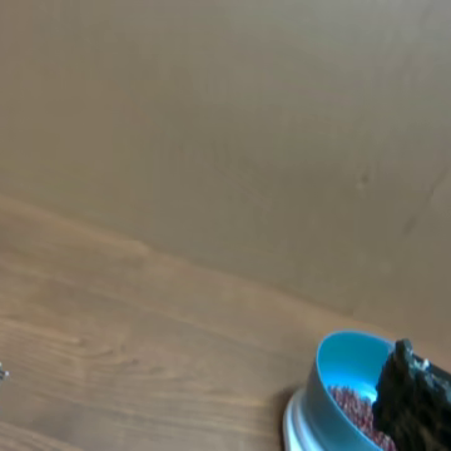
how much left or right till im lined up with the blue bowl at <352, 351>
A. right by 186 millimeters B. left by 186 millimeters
A
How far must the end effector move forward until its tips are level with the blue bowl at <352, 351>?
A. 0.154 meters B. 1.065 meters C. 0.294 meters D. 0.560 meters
C
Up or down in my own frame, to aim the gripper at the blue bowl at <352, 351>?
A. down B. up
A
